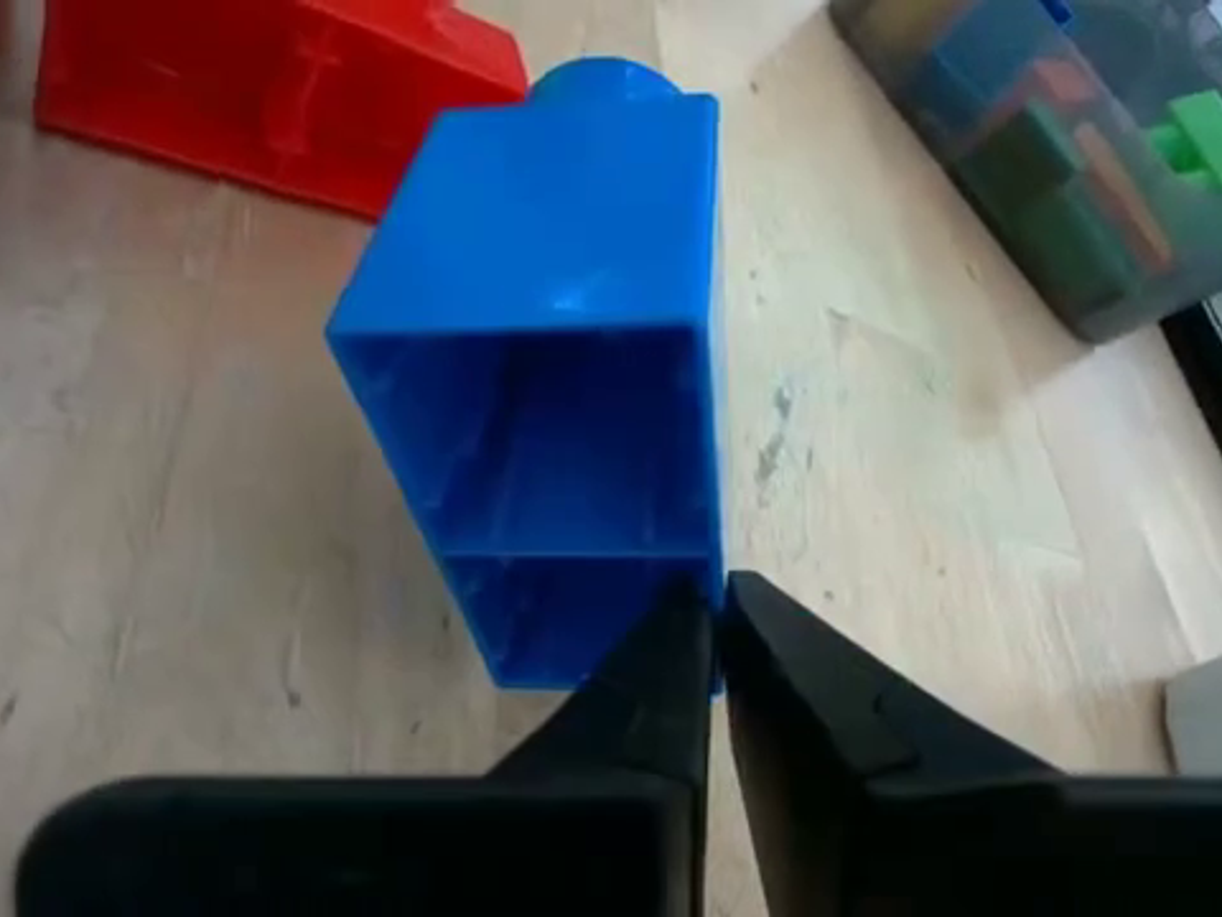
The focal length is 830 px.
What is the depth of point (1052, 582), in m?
0.223
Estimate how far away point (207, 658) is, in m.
0.097
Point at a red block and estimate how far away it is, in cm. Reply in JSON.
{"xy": [283, 92], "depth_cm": 11.8}
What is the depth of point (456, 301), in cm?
7.8
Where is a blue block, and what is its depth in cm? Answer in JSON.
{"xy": [520, 319], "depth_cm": 7.5}
